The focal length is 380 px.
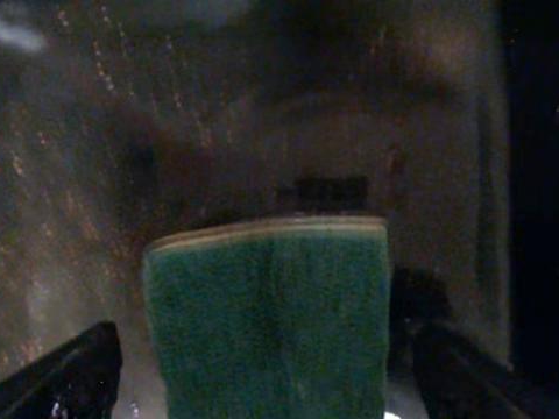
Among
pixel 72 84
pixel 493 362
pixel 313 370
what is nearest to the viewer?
pixel 493 362

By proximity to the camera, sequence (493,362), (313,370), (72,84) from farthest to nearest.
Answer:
(72,84) → (313,370) → (493,362)

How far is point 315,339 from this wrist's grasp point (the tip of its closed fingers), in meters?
0.01

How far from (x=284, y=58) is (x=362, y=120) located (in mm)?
29

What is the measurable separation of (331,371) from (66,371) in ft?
0.20

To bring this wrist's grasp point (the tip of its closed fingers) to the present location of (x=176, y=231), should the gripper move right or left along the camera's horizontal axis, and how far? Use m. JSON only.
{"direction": "left", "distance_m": 0.027}

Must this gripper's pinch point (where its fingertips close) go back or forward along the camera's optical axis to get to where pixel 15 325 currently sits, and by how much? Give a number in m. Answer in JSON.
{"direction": "forward", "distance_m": 0.021}

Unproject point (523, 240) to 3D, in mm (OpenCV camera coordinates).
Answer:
(64, 8, 100)

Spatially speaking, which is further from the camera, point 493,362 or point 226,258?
point 226,258

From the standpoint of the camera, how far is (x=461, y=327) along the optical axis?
10.4 centimetres

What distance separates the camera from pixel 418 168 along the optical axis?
0.347 ft

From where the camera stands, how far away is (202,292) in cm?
9.5

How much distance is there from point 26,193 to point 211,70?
7.0cm

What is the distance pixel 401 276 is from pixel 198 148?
2.70 inches

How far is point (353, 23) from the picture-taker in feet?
0.35

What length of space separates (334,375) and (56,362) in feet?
0.20

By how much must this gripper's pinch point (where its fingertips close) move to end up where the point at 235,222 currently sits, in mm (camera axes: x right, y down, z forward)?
(-9, -30, 15)

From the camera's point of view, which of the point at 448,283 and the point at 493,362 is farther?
the point at 448,283

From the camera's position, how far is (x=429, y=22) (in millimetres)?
106

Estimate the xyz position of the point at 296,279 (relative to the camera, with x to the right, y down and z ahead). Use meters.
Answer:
(0.004, 0.018, 0.095)

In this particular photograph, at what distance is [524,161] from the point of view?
99 millimetres

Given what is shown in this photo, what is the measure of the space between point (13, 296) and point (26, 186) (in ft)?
0.12

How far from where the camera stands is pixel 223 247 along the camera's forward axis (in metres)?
0.10

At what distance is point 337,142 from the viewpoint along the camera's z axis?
0.11 m

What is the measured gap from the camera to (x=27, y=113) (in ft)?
0.38

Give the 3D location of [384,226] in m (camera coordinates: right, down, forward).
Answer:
(0.029, 0.005, 0.107)

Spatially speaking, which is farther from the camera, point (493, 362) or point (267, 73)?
point (267, 73)
